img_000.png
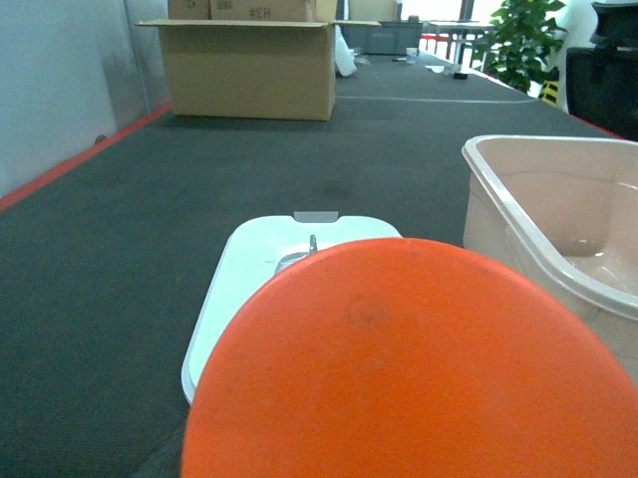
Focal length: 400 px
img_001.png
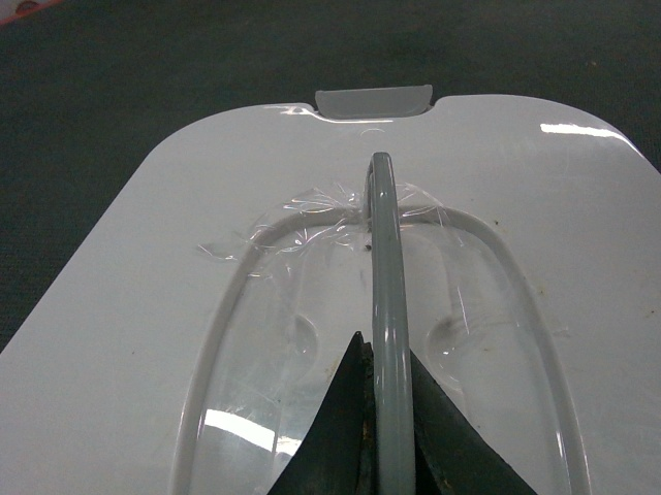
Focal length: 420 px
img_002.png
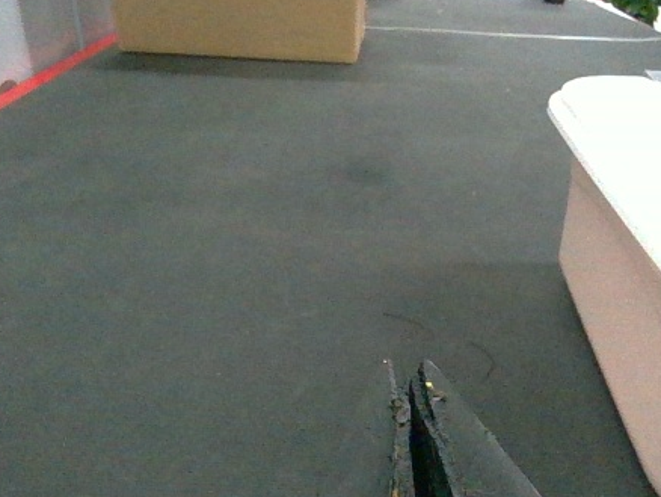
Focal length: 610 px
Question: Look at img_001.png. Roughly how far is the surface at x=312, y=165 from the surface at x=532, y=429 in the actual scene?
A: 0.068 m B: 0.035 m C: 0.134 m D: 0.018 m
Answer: C

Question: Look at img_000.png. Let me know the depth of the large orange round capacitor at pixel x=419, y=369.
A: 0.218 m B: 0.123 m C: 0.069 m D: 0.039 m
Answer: C

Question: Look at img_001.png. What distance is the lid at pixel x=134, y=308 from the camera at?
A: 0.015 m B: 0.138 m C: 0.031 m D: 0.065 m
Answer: B

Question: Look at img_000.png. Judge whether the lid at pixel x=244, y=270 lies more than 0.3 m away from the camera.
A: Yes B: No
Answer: A

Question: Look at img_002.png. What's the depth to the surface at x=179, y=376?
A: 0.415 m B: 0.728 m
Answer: A

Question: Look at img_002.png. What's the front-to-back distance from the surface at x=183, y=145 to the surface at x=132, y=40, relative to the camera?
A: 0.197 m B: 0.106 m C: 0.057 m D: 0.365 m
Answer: D

